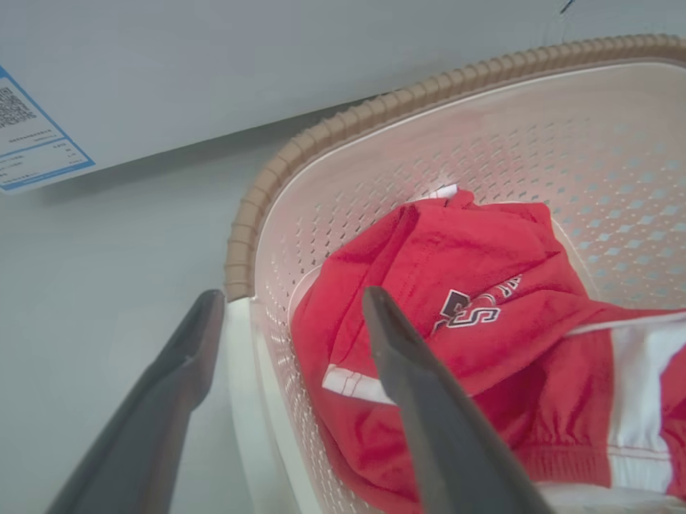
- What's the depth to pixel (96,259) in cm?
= 24.7
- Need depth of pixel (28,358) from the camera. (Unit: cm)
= 22.3
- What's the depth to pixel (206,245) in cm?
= 26.4
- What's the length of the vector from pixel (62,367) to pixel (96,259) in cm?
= 8.3
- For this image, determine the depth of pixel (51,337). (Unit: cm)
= 22.9
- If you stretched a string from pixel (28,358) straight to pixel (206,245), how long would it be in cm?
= 15.4
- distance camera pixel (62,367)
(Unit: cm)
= 22.6
